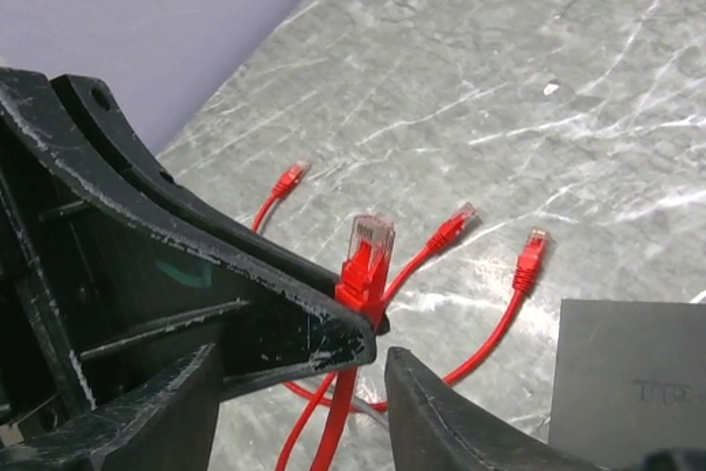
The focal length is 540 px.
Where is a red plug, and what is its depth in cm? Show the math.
Pixel: (530, 264)
Endpoints: (523, 293), (538, 229)
Size in the image = √((538 − 523)² + (293 − 229)²) = 66 px
Actual size ≈ 4.6 cm
Depth = focal length × actual size ÷ size in the image = 540 × 4.6 ÷ 66 = 37.6 cm
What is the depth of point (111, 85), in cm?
60.2
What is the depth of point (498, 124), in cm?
41.0
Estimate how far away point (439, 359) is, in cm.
37.0
